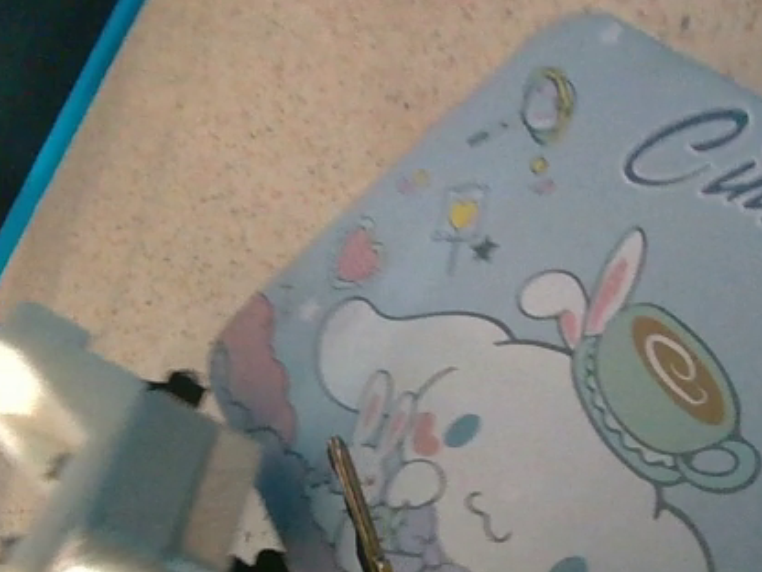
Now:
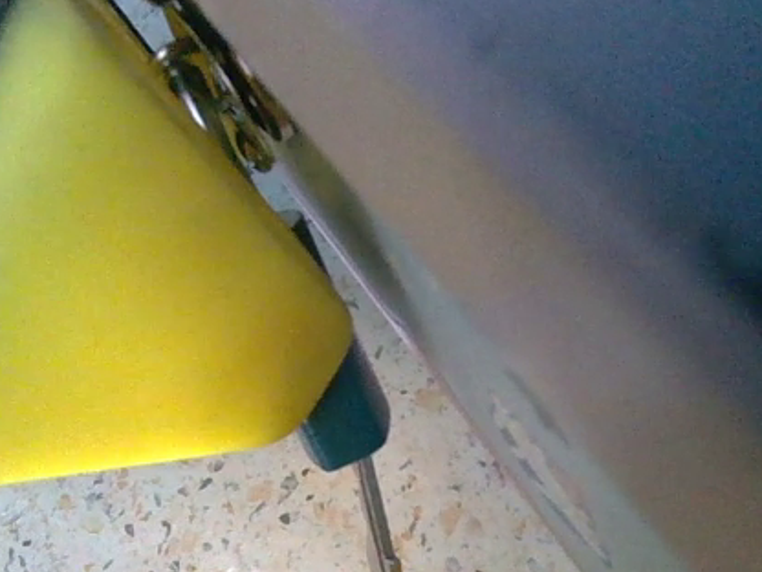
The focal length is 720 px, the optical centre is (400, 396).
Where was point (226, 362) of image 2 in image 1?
out of view
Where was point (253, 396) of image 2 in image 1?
out of view
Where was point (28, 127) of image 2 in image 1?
out of view
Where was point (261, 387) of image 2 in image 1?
out of view
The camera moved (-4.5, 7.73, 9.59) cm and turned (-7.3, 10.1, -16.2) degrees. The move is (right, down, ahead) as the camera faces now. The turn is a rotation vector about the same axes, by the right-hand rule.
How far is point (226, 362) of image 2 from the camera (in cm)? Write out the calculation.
In image 1: out of view, so can't triangulate
Depth by eye ≈ 5.8 cm
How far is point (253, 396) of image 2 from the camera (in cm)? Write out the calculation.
In image 1: out of view, so can't triangulate
Depth by eye ≈ 6.2 cm
